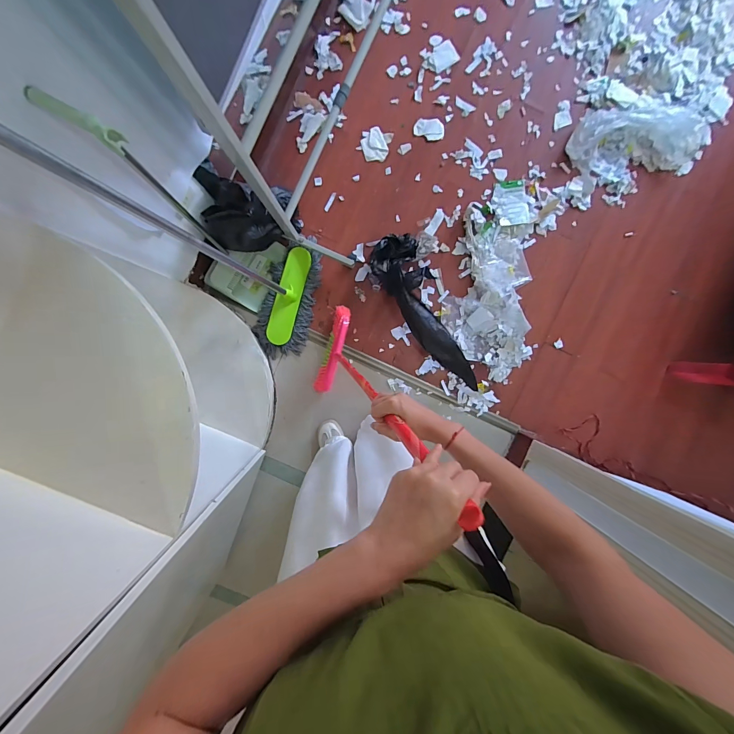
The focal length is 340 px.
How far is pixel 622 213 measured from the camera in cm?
126.9

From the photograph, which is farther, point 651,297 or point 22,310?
point 651,297

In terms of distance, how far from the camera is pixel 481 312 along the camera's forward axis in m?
1.26

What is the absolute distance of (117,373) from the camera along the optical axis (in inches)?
26.26

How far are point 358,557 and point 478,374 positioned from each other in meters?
1.09

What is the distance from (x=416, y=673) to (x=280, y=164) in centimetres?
144.4

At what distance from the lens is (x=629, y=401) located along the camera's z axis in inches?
52.16

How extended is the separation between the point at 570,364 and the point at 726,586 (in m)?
0.84

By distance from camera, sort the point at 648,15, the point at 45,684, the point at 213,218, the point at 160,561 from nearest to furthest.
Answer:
the point at 45,684 → the point at 160,561 → the point at 213,218 → the point at 648,15

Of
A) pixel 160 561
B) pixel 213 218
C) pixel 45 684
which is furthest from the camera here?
pixel 213 218

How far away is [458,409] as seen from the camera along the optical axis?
1.31 m

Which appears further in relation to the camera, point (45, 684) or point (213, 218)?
point (213, 218)

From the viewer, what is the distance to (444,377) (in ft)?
4.26

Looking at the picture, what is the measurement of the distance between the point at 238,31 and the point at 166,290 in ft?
2.19

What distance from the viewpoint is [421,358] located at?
1277 millimetres

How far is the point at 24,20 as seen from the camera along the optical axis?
477mm

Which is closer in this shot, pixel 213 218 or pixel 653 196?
pixel 213 218

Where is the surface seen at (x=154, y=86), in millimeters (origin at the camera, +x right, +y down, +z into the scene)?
(-421, -555, 669)

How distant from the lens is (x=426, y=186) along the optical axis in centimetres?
125.4

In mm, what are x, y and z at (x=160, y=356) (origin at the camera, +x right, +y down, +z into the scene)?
(-393, -20, 642)

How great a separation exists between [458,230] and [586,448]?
3.172 feet

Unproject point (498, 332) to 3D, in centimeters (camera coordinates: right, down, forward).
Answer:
(49.3, -13.0, 126.2)

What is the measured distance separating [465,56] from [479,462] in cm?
148.7
